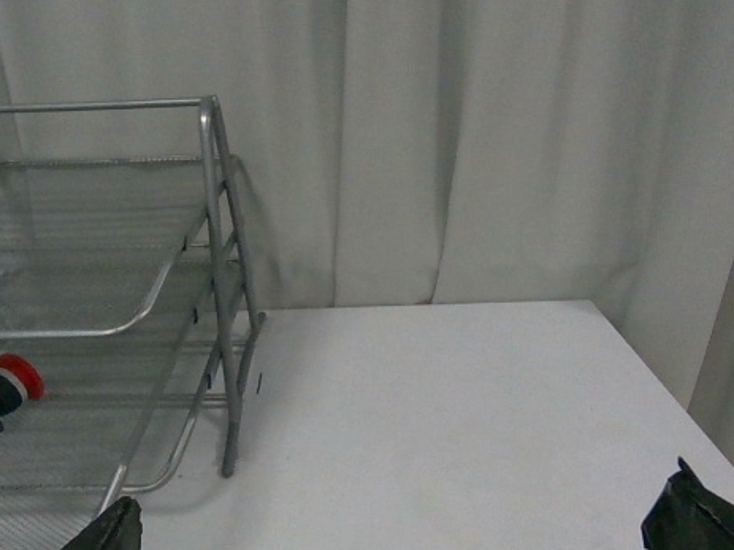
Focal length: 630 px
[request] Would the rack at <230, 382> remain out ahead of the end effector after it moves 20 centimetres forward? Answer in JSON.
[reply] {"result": true}
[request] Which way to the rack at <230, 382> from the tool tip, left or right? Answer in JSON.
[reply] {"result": "left"}
